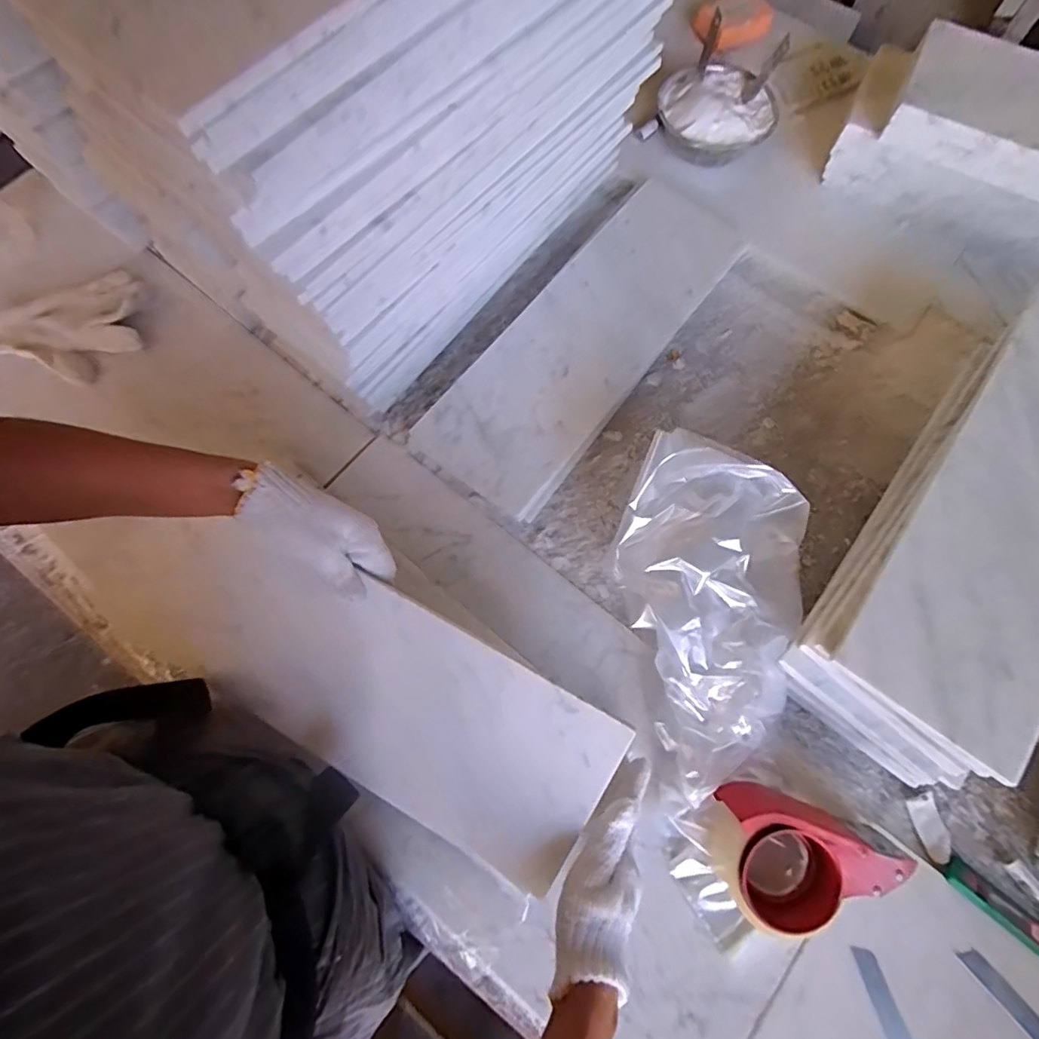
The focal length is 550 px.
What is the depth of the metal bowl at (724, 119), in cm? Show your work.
Opposite edges: (655, 114), (779, 114)
Physical size ≈ 16.3 cm
Size in the image = 779 - 655 = 124 px
Distance = focal length * physical size / size in the image = 550 * 16.3 / 124 = 72.3 cm
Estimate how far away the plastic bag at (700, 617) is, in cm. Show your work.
Opposite edges: (710, 440), (683, 807)
Physical size ≈ 33.2 cm
Size in the image = sqrt((710 - 683)^2 + (807 - 440)^2) = 368 px
Distance = focal length * physical size / size in the image = 550 * 33.2 / 368 = 49.6 cm
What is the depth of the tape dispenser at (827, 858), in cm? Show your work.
Opposite edges: (712, 793), (899, 887)
Physical size ≈ 17.4 cm
Size in the image = sqrt((899 - 712)^2 + (887 - 793)^2) = 209 px
Distance = focal length * physical size / size in the image = 550 * 17.4 / 209 = 45.8 cm
